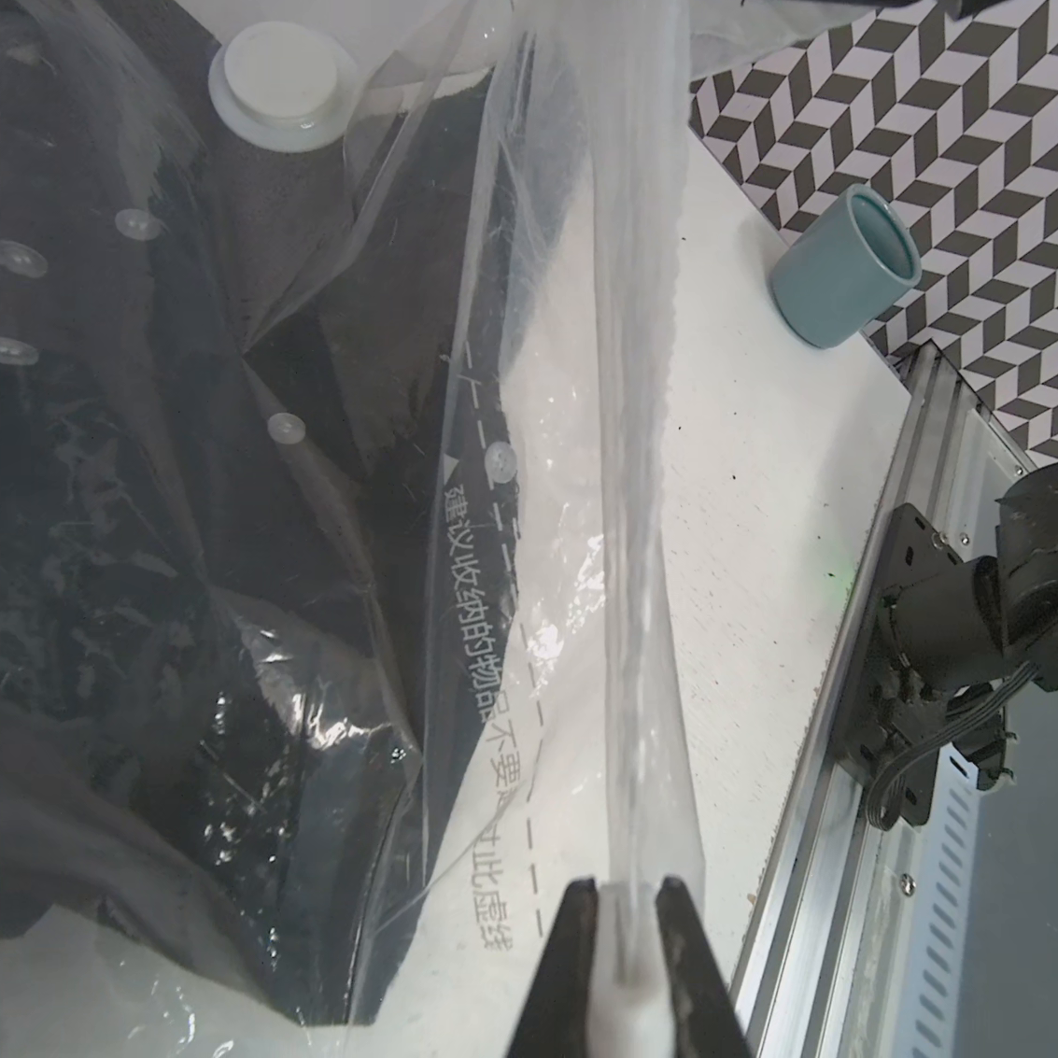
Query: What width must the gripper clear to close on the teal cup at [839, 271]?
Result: About 0.073 metres
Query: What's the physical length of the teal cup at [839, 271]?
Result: About 0.103 metres
